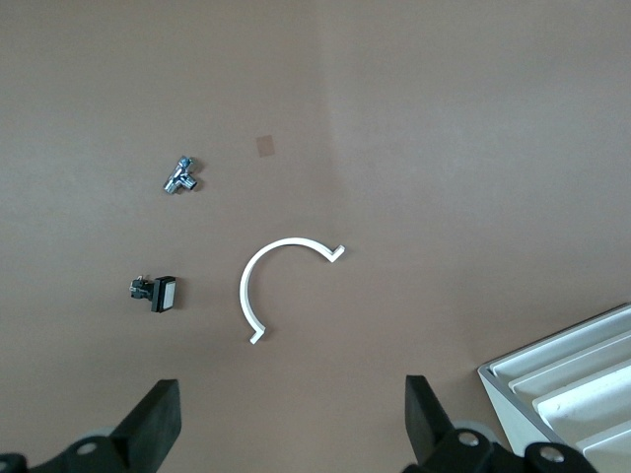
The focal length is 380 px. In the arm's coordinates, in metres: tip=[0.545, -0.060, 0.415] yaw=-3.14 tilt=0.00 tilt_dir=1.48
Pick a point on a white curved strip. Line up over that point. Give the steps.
White curved strip: pixel (303, 241)
Going straight down, the gripper lands at: (312, 256)
Offset right in the picture ≈ -0.014 m
Offset up in the picture ≈ 0.024 m
Picture right, in the arm's axes = (cos(yaw), sin(yaw)) = (cos(-3.14), sin(-3.14)) = (-1.000, -0.002)
Picture up, in the arm's axes = (-sin(yaw), cos(yaw)) = (0.002, -1.000)
Move = offset right × picture right + offset up × picture up = -0.014 × (-1.000, -0.002) + 0.024 × (0.002, -1.000) = (0.014, -0.024) m
Goal = tip + move = (0.545, -0.060) + (0.014, -0.024) = (0.559, -0.084) m
Distance to move = √(0.014² + (-0.024)²) = 0.028 m
Already lined up (within 0.02 m)? 0.028 ≥ 0.02, so no
